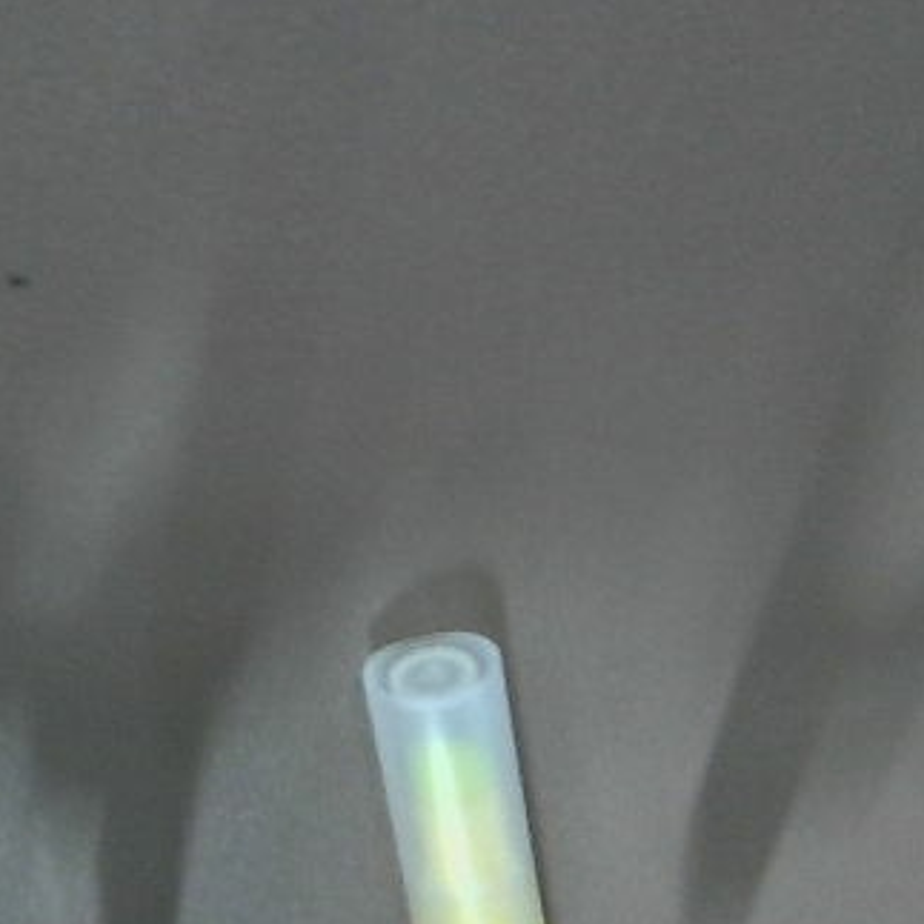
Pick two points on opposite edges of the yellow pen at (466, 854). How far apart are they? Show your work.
Physical size ≈ 1.6 cm
Edge pixels: (399, 866), (534, 844)
Size in the image = sqrt((534 - 399)^2 + (866 - 844)^2) = 137 px
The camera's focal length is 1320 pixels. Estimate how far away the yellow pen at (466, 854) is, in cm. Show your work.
Depth = focal length * physical size / size in the image = 1320 * 1.6 / 137 = 15.4 cm
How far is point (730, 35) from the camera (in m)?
0.135
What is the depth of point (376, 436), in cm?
14.6
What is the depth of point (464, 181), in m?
0.138
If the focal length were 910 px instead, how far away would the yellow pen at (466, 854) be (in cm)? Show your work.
Depth = focal length * physical size / size in the image = 910 * 1.6 / 137 = 10.6 cm
